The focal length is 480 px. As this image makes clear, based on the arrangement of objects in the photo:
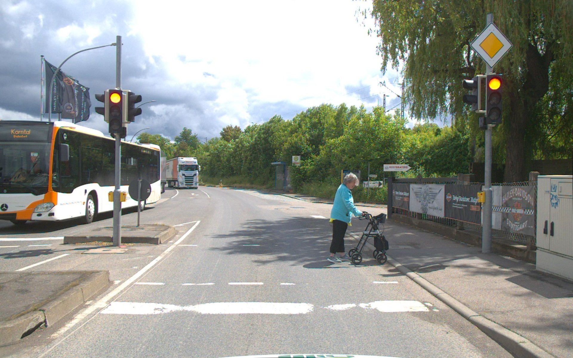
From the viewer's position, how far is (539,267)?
738 cm

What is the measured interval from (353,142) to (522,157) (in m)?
17.1

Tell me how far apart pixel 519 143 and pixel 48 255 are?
58.5ft

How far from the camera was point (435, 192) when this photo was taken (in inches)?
506

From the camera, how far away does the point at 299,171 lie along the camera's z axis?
45.5 metres

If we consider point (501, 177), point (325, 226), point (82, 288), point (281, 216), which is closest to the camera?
point (82, 288)

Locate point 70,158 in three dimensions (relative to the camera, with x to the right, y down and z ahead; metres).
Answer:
(-6.20, -0.46, 13.53)

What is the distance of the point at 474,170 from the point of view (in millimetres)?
20927

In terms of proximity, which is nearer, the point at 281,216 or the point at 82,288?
the point at 82,288

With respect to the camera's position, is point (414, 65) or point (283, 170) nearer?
point (414, 65)

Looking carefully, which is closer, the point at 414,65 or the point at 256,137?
the point at 414,65

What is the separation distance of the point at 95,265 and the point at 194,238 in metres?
3.88

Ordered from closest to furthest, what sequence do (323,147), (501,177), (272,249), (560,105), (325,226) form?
(272,249) → (325,226) → (560,105) → (501,177) → (323,147)

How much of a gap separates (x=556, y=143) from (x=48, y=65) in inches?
1098

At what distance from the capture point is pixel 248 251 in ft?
32.3

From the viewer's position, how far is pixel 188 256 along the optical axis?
30.1 ft

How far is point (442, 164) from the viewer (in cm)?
3612

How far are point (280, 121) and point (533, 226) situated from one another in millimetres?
55911

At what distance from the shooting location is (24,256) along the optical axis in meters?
8.96

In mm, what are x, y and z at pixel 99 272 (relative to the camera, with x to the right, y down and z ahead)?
(-2642, 1268, 6650)

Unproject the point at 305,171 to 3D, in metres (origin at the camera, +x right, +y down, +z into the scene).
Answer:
(1.37, -0.43, 45.15)

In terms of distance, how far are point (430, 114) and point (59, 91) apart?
21.5 metres

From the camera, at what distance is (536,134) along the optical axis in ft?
67.3
